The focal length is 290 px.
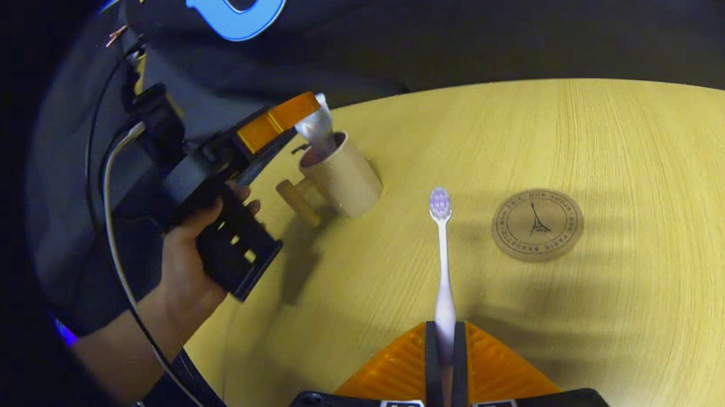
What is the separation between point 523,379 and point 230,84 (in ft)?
3.120

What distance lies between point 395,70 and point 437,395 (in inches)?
23.48

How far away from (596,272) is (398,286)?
0.195 m

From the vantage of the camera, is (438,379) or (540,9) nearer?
(438,379)

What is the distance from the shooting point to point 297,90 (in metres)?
0.684

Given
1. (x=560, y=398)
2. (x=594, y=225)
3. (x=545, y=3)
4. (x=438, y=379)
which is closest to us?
(x=560, y=398)

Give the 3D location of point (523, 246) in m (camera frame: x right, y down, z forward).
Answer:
(0.151, 0.048, 0.235)

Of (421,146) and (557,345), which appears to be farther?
(421,146)

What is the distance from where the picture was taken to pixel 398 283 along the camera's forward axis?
28.5 cm

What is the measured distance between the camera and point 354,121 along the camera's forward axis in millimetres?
600

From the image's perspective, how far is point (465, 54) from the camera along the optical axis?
0.421 metres

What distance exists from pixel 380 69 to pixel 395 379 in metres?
0.599

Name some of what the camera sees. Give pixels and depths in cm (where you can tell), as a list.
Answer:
- cable (110, 232)
- toothbrush (443, 267)
- coaster (538, 224): 24.0 cm
- toothpaste (316, 127): 33.2 cm
- desktop (661, 293): 12.0 cm

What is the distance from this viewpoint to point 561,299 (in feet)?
0.589

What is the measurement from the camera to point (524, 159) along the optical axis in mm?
311

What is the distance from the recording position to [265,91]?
727 mm

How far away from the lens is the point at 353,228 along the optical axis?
0.384 metres

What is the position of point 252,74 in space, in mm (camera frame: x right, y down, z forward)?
(-326, -391, 667)
